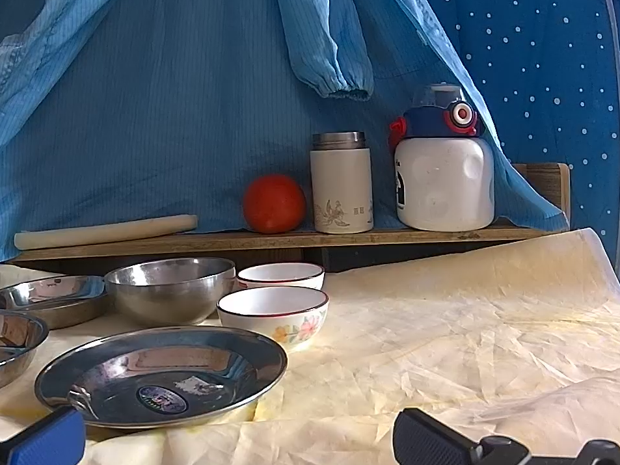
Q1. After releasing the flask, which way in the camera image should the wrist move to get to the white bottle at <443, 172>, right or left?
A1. right

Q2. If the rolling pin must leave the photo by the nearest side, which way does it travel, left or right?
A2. left

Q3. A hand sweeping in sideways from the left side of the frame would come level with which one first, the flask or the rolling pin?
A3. the rolling pin

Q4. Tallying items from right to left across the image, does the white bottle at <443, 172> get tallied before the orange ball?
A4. yes

